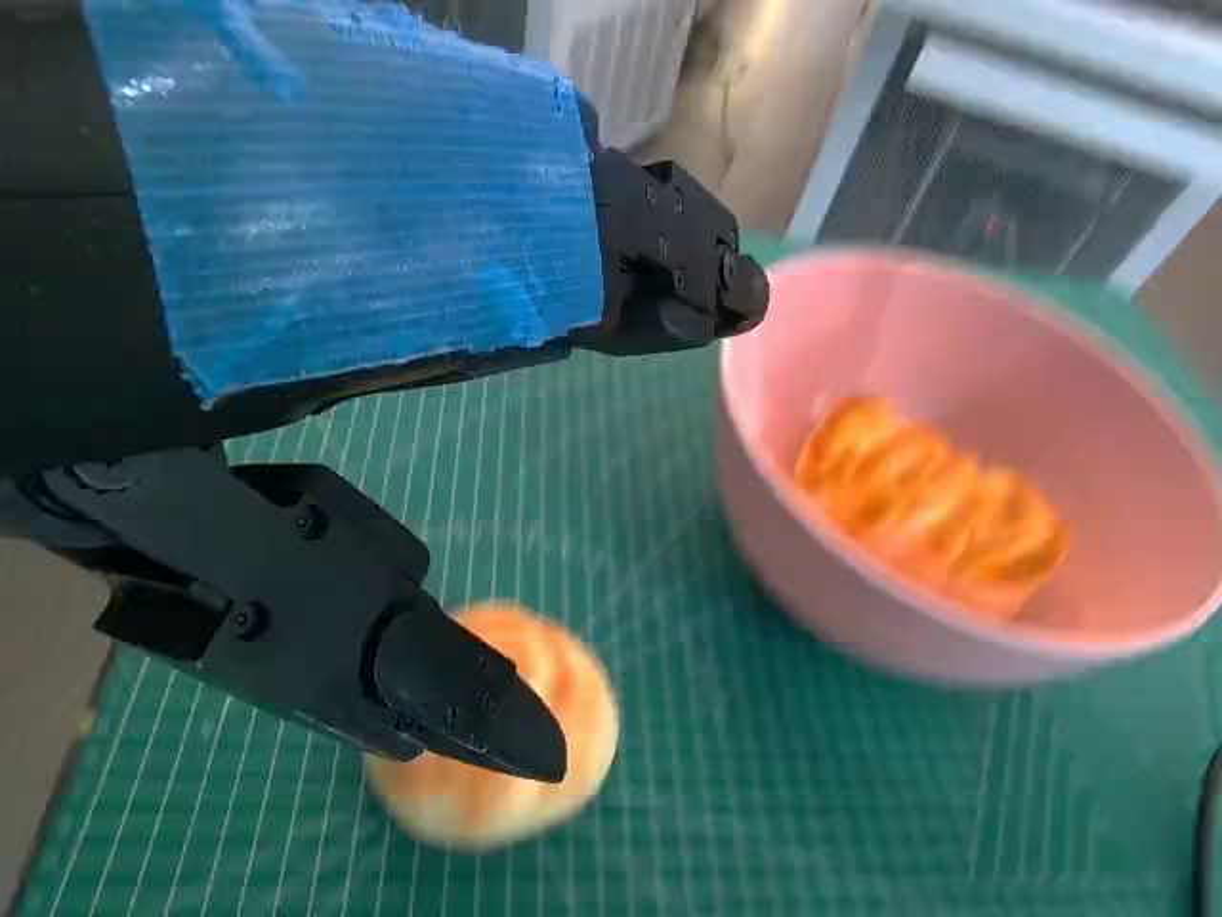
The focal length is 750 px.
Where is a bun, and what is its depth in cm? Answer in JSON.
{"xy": [451, 803], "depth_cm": 18.8}
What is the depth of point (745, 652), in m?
0.294
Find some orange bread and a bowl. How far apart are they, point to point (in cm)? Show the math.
Orange bread: at (965, 526), depth ≈ 28.5 cm
Bowl: at (982, 362), depth ≈ 35.2 cm
Offset in the image plane ≈ 8.2 cm
Depth offset = 35.2 - 28.5 = 6.7 cm
Distance = √(offset in the image plane² + depth offset²) = √(8.2² + 6.7²) = 10.6 cm
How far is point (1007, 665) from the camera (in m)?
0.225
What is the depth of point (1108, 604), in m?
0.270
